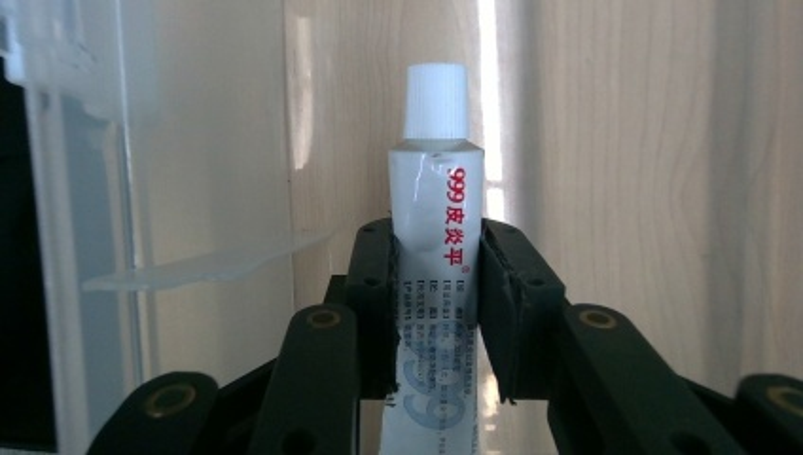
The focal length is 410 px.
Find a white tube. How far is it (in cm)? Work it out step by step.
Pixel: (436, 160)
Endpoints: (401, 258), (476, 260)
Size in the image = sqrt((476 - 401)^2 + (260 - 258)^2) = 75 px
Actual size ≈ 1.7 cm
Depth = focal length * actual size / size in the image = 410 * 1.7 / 75 = 9.3 cm
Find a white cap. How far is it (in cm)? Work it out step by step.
Pixel: (436, 80)
Endpoints: (435, 63), (435, 137)
Size in the image = 137 - 63 = 74 px
Actual size ≈ 1.5 cm
Depth = focal length * actual size / size in the image = 410 * 1.5 / 74 = 8.3 cm
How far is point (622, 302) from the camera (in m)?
0.16
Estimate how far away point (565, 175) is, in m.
0.16
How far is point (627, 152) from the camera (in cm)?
15.6
